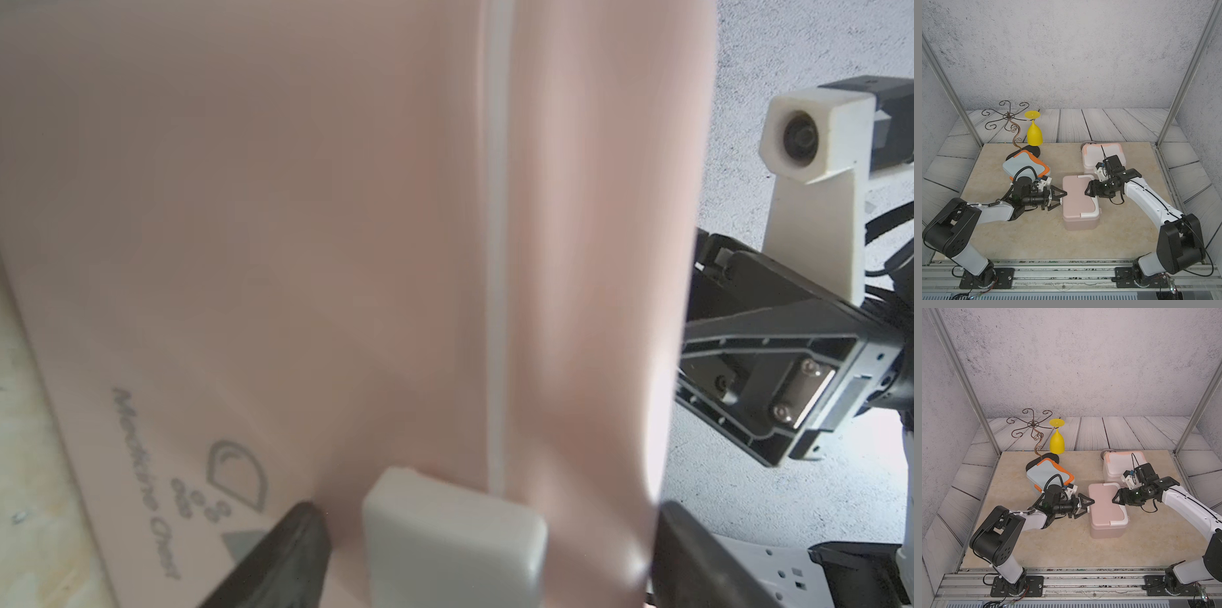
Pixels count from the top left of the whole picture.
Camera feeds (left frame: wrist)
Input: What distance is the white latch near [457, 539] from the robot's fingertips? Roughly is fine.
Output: Roughly 0.03 m.
